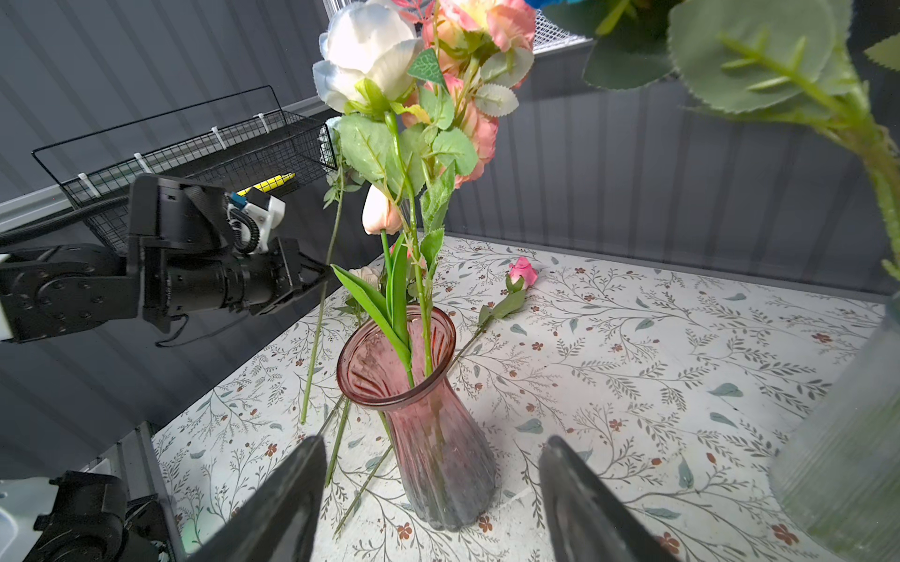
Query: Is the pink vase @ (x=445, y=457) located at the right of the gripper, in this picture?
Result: yes
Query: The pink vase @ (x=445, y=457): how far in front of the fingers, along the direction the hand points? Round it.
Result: Roughly 5 inches.
